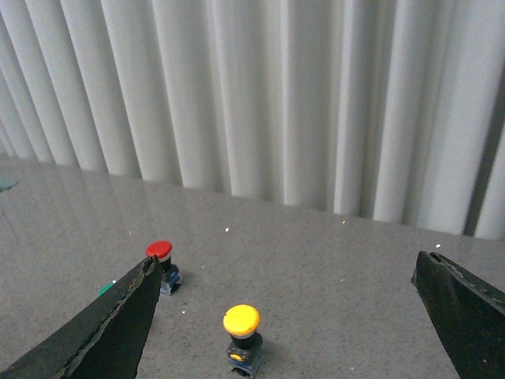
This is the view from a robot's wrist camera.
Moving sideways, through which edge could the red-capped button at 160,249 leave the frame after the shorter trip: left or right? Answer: Left.
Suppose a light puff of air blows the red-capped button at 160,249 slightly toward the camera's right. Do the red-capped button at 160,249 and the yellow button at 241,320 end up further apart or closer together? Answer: Closer together.
